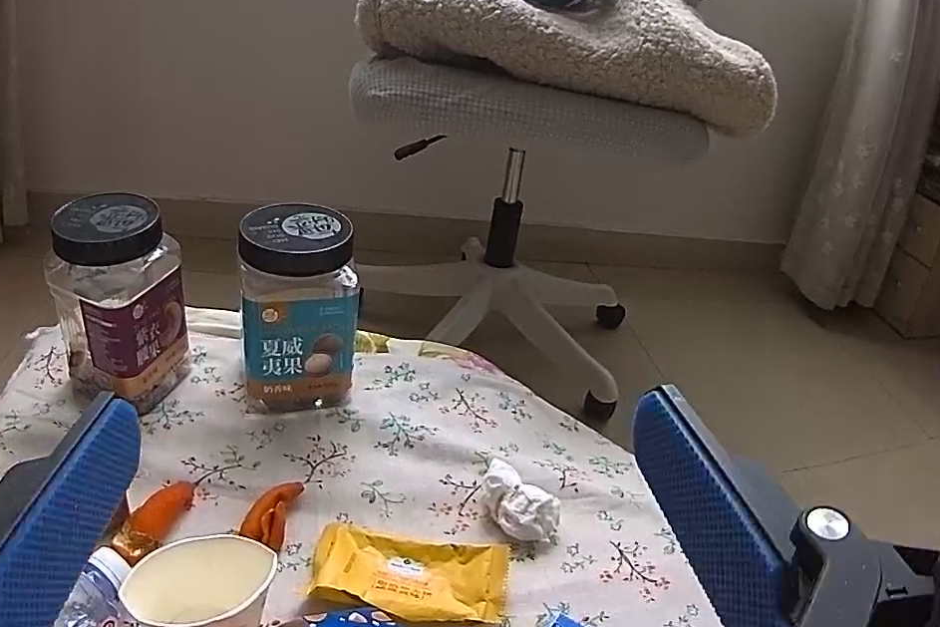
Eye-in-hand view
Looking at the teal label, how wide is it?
90 mm

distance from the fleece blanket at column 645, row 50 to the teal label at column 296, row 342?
513 mm

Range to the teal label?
481 mm

